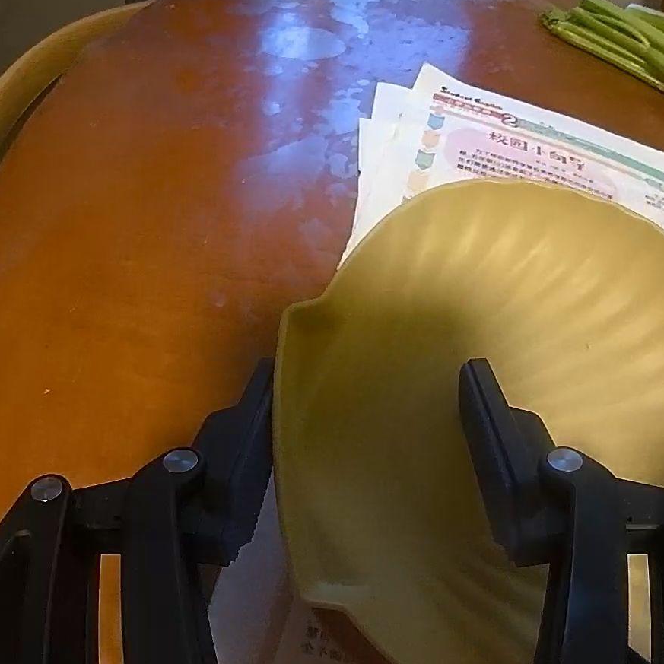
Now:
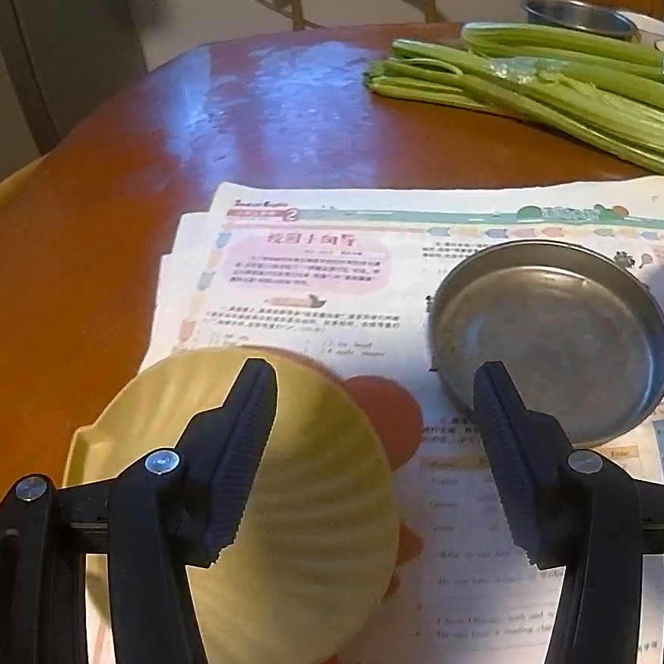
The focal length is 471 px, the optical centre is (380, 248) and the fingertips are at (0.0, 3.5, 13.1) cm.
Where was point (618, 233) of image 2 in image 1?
out of view
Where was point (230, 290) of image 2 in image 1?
[458, 178]
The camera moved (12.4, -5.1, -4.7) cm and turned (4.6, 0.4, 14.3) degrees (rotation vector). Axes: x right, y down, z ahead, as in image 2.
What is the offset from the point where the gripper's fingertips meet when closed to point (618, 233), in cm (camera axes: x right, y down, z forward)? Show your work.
Match in image 1: out of view, so can't triangulate
Depth by eye ≈ 31.1 cm
Right of the camera ≈ 17.4 cm
Down from the camera ≈ -1.1 cm
Offset = (right, down, depth) − fingertips = (17.4, -1.1, 31.1) − (0.0, 3.5, 13.1) = (17.4, -4.6, 18.0) cm
Between the fingers? no
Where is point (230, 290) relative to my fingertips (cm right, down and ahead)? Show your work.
Match in image 1: (458, 178)
Lens distortion: small
With the camera's turn undone = (458, 178) rotated by (-4.6, -0.4, -14.3) degrees = (439, 200)
Parallax in x = 439 − 230 = 209 px
Pixels from centre = 439 − 380 = 59 px
Depth = (focal length × move right − pixels from centre × move ahead) / parallax = (471 × 12.4 − 59 × (-4.7)) / 209 = (5840.4 − (-277.3)) / 209 = 6117.7 / 209 = 29.3 cm
Right of the camera ≈ -9.7 cm
Down from the camera ≈ 2.7 cm
Offset = (right, down, depth) − fingertips = (-9.7, 2.7, 29.3) − (0.0, 3.5, 13.1) = (-9.7, -0.8, 16.2) cm
Between the fingers? no
